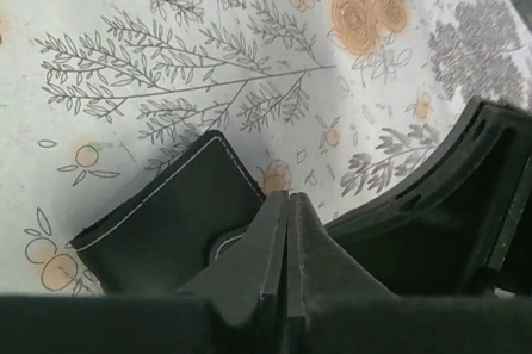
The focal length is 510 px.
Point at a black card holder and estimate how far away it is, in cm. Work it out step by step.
Pixel: (144, 249)
Edge pixels: (101, 283), (245, 168)
Size in the image = √((245 - 101)² + (283 - 168)²) = 184 px
True size ≈ 7.0 cm
Depth = focal length · true size / size in the image = 510 · 7.0 / 184 = 19.4 cm
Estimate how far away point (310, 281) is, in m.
0.083
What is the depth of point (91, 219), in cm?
18.7
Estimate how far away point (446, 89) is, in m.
0.365
